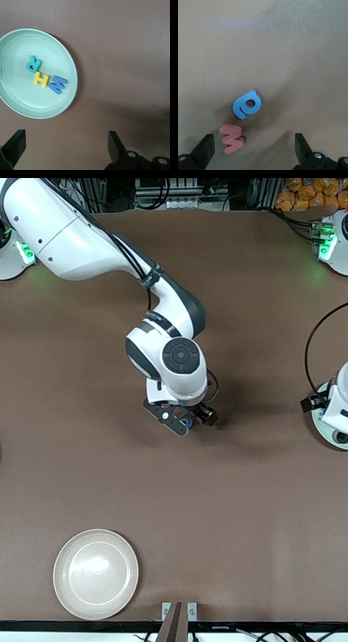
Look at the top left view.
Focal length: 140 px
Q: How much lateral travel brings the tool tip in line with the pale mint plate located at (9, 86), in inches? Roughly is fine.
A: Roughly 6 in to the left.
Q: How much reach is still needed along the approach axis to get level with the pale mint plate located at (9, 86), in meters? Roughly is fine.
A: Looks like 0.18 m.
